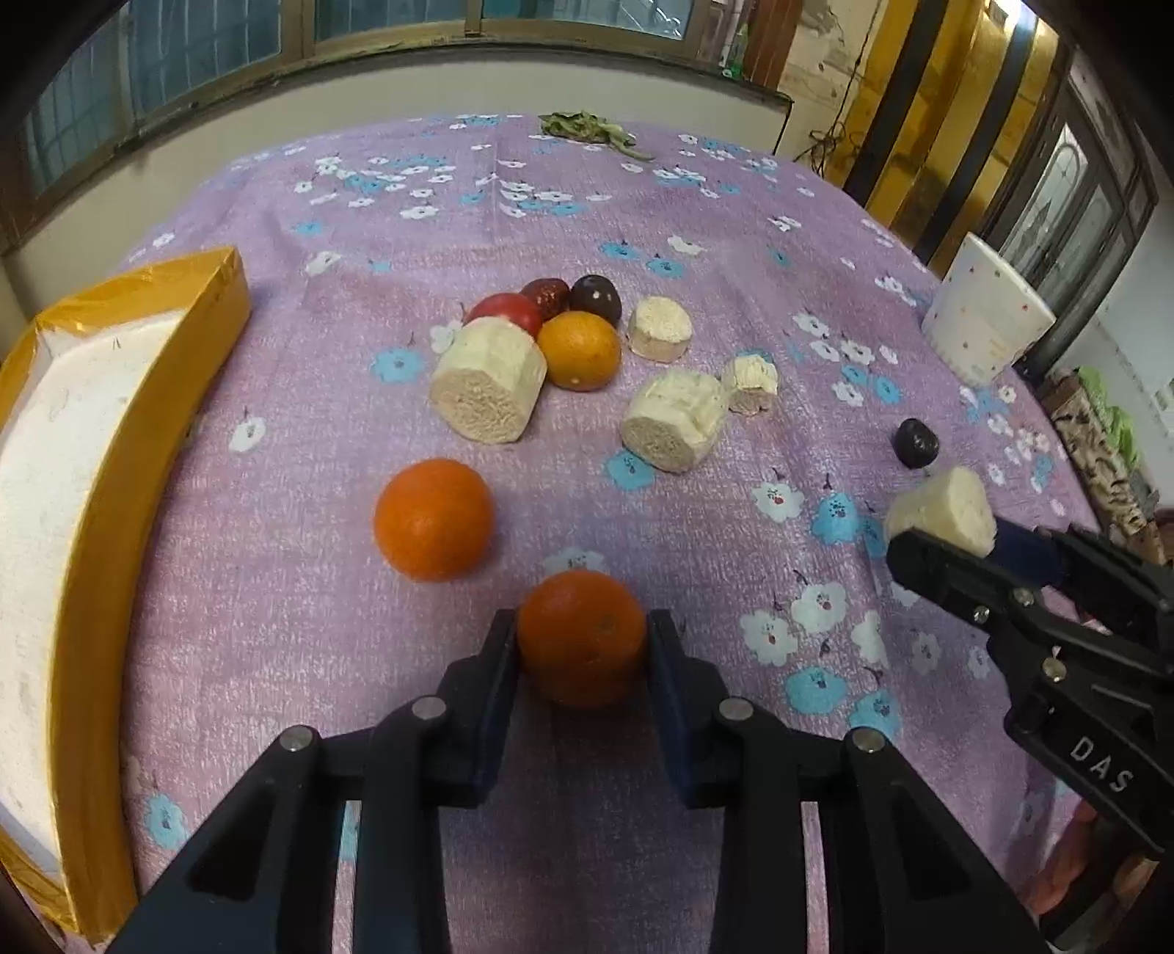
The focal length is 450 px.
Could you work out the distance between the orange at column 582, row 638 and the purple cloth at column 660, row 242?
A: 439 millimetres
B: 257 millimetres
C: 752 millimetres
B
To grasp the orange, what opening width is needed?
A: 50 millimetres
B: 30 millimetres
B
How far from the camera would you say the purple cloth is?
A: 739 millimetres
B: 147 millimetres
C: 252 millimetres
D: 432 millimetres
C
